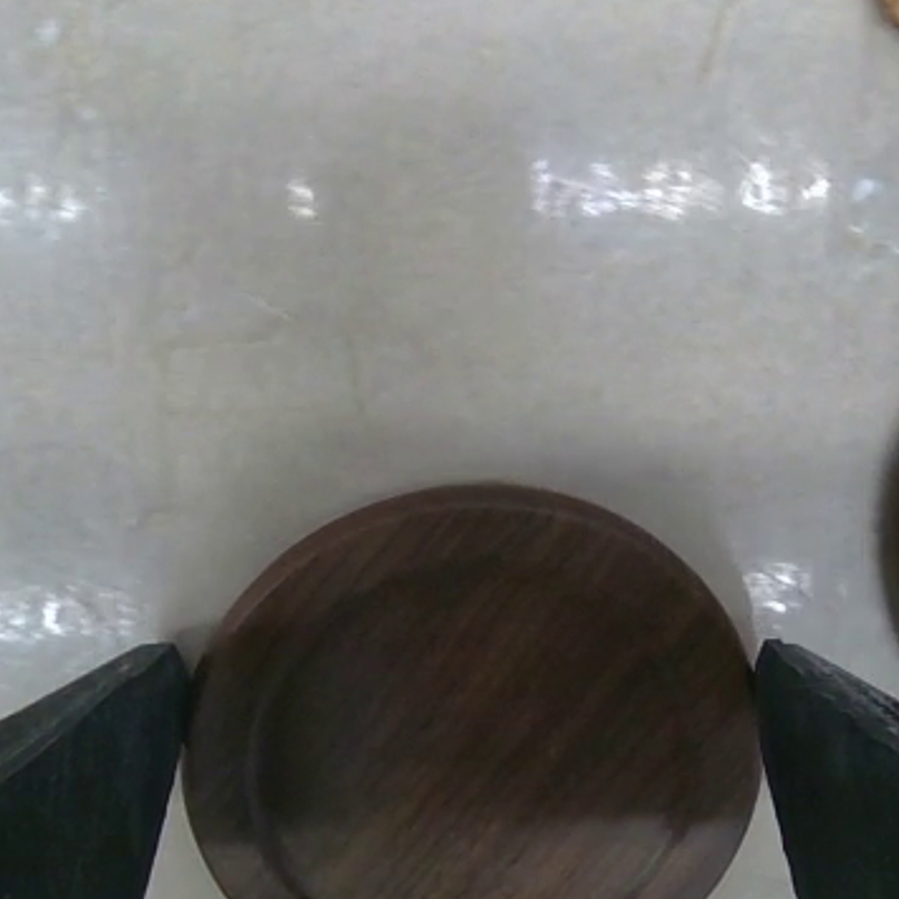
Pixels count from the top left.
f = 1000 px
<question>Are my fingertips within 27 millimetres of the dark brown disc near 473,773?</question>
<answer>Yes</answer>
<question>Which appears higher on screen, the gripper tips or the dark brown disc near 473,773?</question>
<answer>The gripper tips</answer>
